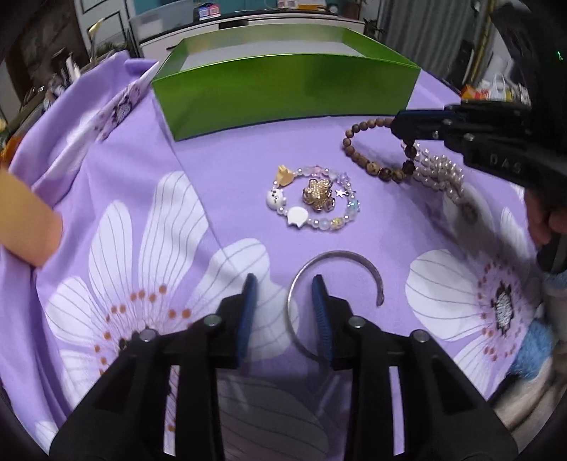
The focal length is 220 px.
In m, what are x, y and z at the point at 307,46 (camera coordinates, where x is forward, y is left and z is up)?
(0.281, -0.041, 0.307)

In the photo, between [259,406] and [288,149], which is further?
[288,149]

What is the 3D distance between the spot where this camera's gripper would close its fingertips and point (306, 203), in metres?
0.06

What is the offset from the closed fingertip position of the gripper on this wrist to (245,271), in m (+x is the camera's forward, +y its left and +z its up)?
(0.001, 0.023, 0.006)

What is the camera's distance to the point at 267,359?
0.11m

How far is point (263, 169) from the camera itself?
17.1 cm

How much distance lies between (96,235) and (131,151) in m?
0.09

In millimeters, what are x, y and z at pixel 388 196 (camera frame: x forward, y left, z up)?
(162, -85, 23)

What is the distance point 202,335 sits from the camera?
6.7cm

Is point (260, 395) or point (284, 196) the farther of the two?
point (284, 196)

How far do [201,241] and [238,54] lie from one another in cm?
32.3

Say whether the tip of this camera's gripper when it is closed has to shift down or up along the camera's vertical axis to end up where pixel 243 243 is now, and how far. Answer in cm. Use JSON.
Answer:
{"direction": "up", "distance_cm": 2.3}

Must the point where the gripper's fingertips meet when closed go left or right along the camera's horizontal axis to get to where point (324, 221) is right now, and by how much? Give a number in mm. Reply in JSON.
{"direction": "right", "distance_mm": 28}

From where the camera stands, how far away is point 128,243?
13.8 centimetres

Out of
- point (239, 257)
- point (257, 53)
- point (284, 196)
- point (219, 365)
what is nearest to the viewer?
point (219, 365)

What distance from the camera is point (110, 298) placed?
11.6cm

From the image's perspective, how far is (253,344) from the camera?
11.1cm

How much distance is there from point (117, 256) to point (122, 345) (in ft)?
0.22

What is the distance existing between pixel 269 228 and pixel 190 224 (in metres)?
0.05

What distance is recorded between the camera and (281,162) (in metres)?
0.17

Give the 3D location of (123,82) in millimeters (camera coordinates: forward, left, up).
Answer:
(245, 288, 255)

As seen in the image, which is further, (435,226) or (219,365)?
(435,226)

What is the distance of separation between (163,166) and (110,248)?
0.271 feet

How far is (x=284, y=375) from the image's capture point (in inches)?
4.02

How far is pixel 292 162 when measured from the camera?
6.90 inches

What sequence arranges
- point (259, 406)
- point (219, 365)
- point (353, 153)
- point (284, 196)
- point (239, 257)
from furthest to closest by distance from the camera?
1. point (353, 153)
2. point (284, 196)
3. point (239, 257)
4. point (259, 406)
5. point (219, 365)

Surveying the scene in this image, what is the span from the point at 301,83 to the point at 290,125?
4.6cm
